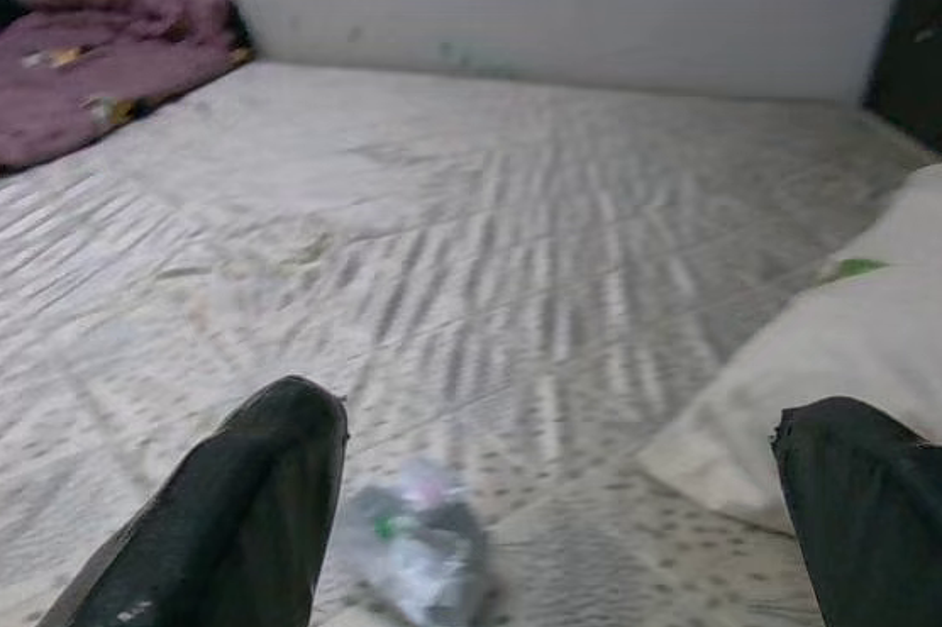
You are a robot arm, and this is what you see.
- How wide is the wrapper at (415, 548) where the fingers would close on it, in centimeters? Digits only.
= 8.2
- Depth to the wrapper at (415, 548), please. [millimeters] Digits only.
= 323
